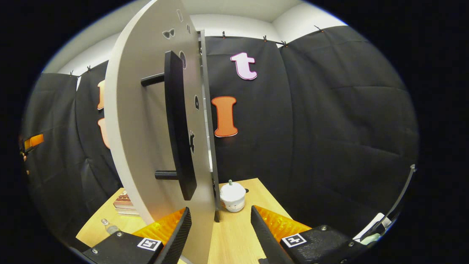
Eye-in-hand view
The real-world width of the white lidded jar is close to 43 millimeters.
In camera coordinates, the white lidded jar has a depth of 213 millimeters.
